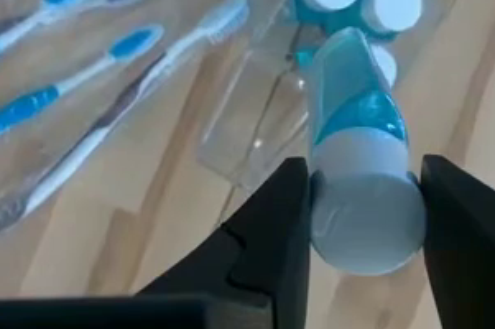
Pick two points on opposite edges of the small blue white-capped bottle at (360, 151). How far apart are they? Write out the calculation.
Actual span ≈ 2.0 cm
Opposite edges: (312, 153), (409, 149)
Span in pixels = √((409 - 312)² + (153 - 149)²) = 97 px
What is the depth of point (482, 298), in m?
0.074
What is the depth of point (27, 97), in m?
0.287
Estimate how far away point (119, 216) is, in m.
0.308
